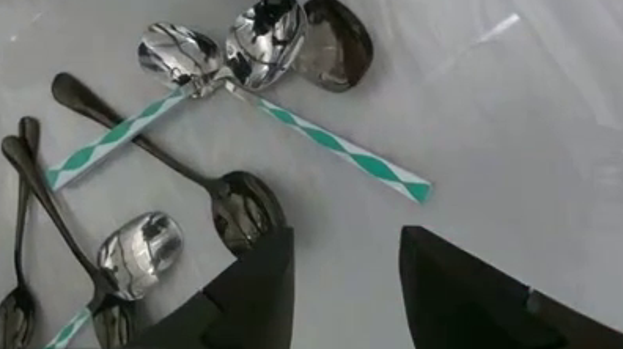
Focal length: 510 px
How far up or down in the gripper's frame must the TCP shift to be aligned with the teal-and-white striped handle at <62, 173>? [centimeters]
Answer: 6.5 centimetres down
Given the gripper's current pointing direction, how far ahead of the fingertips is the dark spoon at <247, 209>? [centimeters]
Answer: 13.4 centimetres
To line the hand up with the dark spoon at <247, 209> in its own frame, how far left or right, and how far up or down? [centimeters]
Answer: 3.5 centimetres left, 5.8 centimetres down
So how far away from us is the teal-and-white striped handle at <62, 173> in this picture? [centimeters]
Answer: 31.9 centimetres
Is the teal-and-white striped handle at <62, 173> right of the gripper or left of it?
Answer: Left
